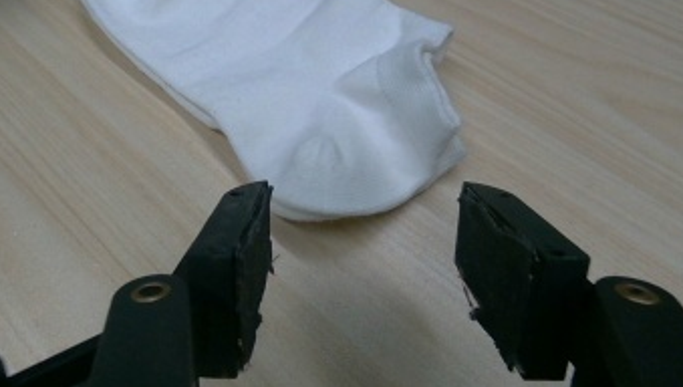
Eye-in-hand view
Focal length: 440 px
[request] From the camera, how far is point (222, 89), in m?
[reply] 0.152 m
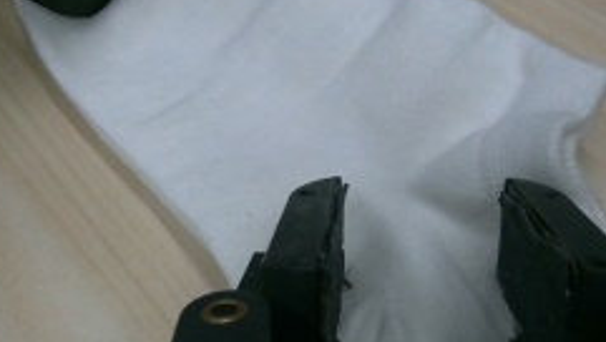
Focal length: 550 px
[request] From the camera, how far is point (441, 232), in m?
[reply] 0.101 m
